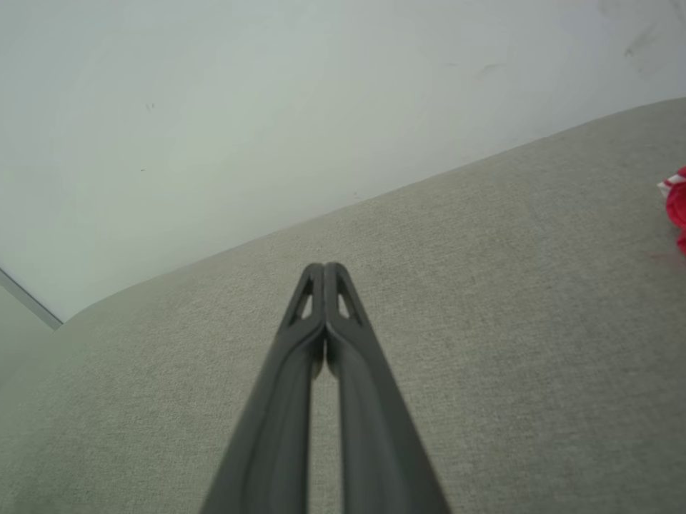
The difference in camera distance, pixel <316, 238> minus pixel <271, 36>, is -7.6 cm.
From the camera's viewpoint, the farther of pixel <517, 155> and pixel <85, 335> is pixel <85, 335>.
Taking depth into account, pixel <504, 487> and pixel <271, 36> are 61.3 cm apart.
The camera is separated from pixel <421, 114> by 58.6 cm.
